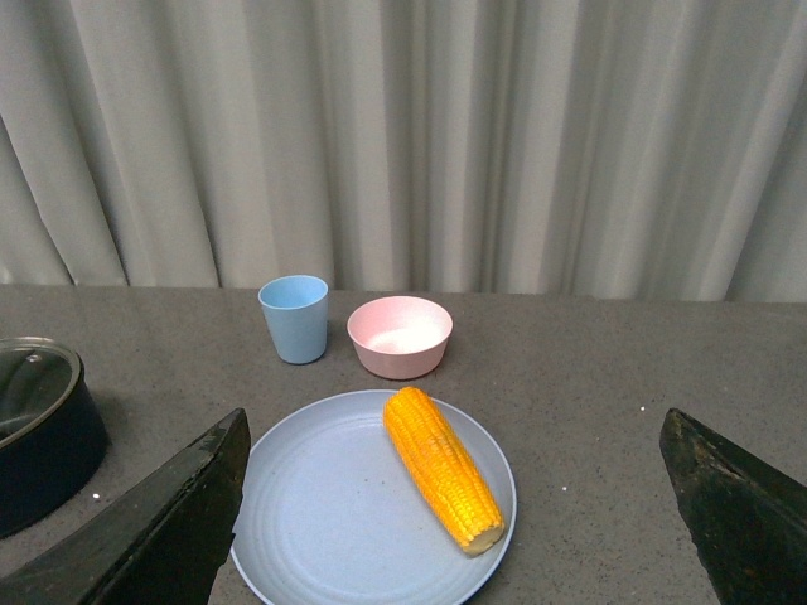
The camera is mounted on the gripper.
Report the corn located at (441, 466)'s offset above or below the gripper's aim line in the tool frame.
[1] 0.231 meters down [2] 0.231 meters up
[1]

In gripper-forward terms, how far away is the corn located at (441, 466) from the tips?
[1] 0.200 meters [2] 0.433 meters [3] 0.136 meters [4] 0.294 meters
[1]

